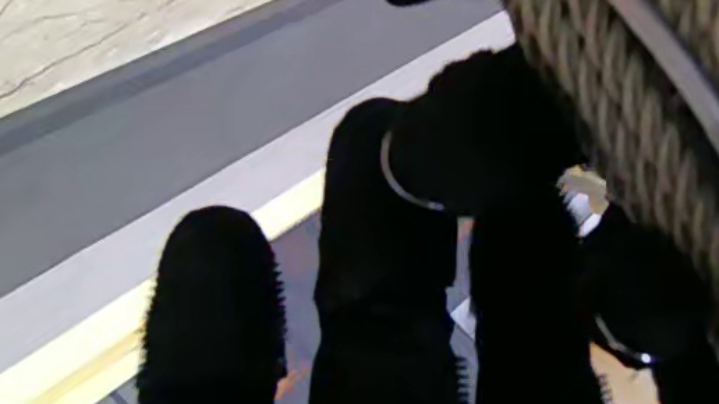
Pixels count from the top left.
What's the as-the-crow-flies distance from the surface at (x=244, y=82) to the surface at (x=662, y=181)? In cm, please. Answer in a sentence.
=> The distance is about 45.4 centimetres.
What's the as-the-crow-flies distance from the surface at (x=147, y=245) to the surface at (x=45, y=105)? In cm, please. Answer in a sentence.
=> The distance is about 9.8 centimetres.
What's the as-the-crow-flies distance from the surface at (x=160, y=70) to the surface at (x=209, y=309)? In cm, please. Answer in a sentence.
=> The distance is about 41.9 centimetres.
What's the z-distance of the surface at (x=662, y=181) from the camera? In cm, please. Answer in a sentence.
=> The depth is 8.9 centimetres.
